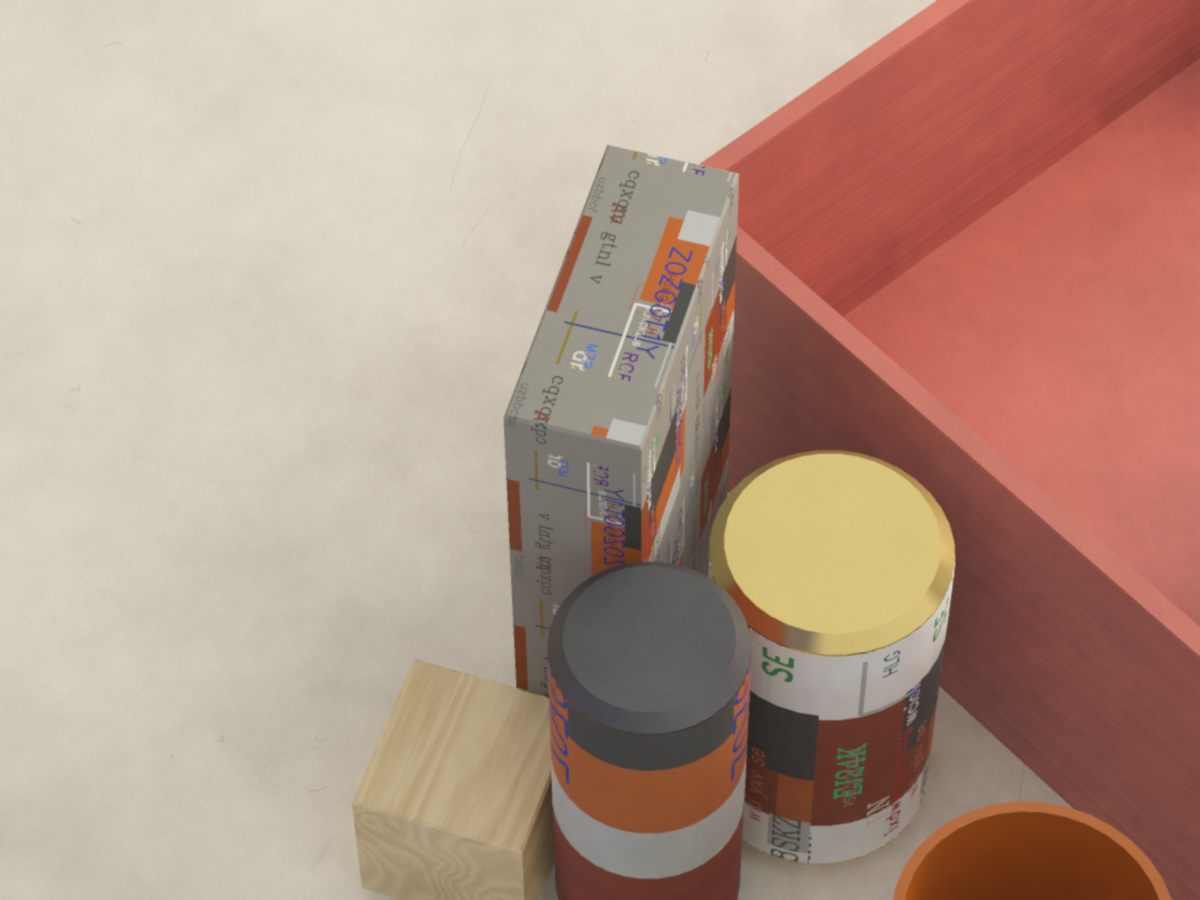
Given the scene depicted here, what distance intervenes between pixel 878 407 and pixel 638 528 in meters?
0.102

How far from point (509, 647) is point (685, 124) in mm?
213

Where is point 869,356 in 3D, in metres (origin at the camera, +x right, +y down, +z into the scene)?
(0.075, -0.026, 1.037)

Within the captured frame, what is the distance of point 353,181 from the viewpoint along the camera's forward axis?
4.032 ft

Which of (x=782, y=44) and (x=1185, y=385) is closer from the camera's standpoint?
(x=1185, y=385)

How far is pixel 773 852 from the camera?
1.075 meters

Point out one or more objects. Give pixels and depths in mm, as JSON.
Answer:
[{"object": "cube", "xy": [458, 792], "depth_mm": 1038}]

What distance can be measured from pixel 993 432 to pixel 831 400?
11.6 cm

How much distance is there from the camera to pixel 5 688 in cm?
111.7

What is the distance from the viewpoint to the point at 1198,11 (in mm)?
1229

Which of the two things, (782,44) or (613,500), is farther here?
(782,44)

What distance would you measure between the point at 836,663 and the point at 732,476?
169 millimetres

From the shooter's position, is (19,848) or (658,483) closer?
(658,483)

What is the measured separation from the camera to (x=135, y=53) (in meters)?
1.262

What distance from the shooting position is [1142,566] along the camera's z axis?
1136 mm

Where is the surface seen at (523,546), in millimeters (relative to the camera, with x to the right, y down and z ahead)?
(-20, 26, 997)

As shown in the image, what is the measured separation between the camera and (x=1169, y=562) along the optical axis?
1.137 m

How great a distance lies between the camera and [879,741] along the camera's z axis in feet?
3.363
